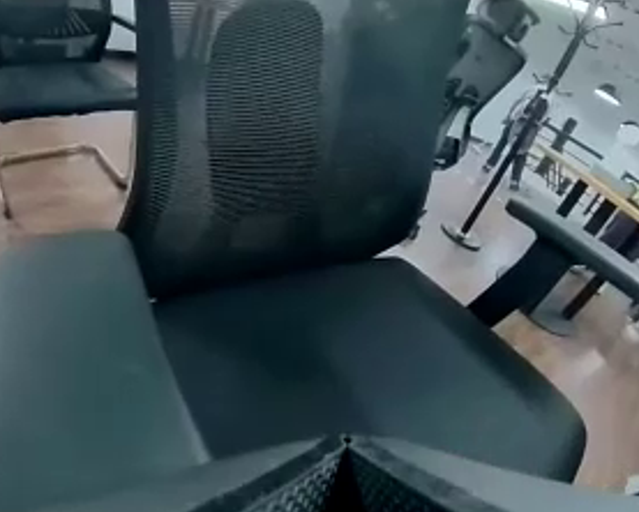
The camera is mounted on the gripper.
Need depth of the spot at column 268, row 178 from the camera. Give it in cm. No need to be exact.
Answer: ~40 cm
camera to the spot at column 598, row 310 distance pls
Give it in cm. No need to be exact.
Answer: ~190 cm
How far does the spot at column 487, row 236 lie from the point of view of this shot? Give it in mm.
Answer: ~2225 mm
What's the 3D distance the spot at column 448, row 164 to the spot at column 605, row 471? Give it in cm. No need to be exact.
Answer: ~153 cm
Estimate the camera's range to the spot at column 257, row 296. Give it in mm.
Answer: ~446 mm
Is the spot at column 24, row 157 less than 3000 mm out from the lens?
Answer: yes
